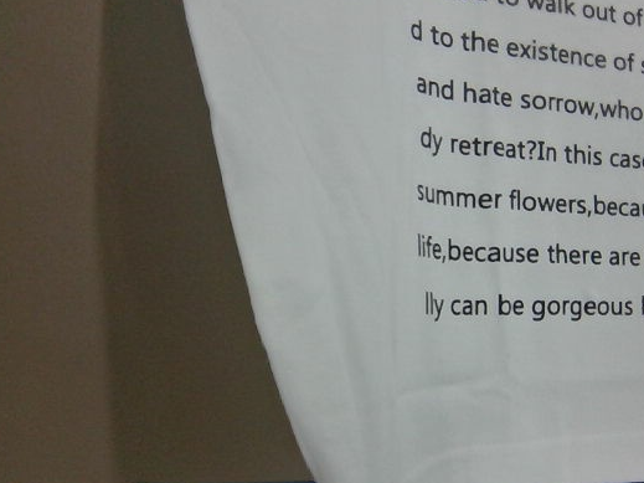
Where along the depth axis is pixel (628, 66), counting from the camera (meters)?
Pixel (628, 66) is at a depth of 0.263 m.
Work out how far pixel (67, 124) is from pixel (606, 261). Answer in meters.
Measured point to point, pixel (67, 124) and pixel (606, 261) are 0.227 m apart.
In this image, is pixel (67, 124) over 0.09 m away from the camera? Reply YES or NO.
YES.
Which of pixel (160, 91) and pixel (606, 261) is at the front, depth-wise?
Weighing pixel (160, 91) against pixel (606, 261) for camera distance, the nearer is pixel (160, 91).
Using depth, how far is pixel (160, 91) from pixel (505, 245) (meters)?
As the crow flies, pixel (160, 91) to pixel (505, 245) is 0.151 m.
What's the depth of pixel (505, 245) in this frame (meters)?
Pixel (505, 245) is at a depth of 0.242 m.
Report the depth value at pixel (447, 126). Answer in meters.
Seen from the camera, pixel (447, 126) lies at a depth of 0.239 m.
